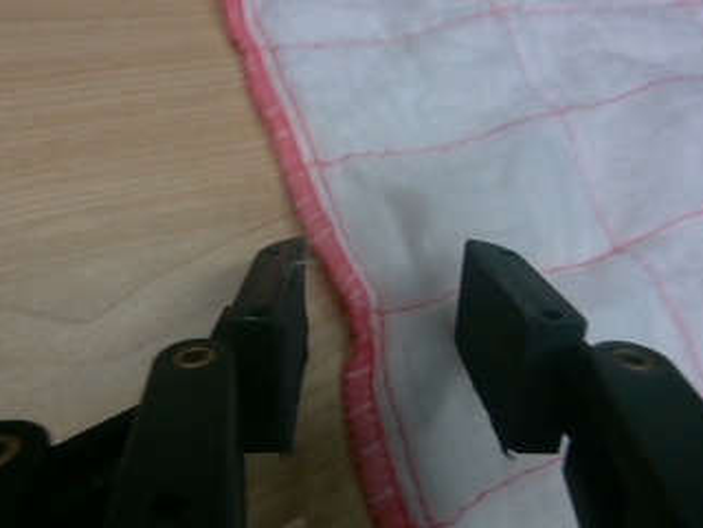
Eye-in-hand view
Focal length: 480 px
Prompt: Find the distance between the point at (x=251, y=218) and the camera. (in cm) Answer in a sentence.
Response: The point at (x=251, y=218) lies at roughly 12.4 cm from the camera.

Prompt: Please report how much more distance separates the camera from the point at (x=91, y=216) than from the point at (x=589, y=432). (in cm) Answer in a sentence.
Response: From the viewpoint, the point at (x=91, y=216) is farther than the point at (x=589, y=432) by approximately 5.2 cm.

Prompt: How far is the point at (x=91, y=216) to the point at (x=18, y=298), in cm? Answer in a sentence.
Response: distance from the point at (x=91, y=216) to the point at (x=18, y=298) is roughly 2.5 cm

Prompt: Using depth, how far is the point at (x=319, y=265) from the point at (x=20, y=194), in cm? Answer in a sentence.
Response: The distance separating the point at (x=319, y=265) and the point at (x=20, y=194) is roughly 7.8 cm.

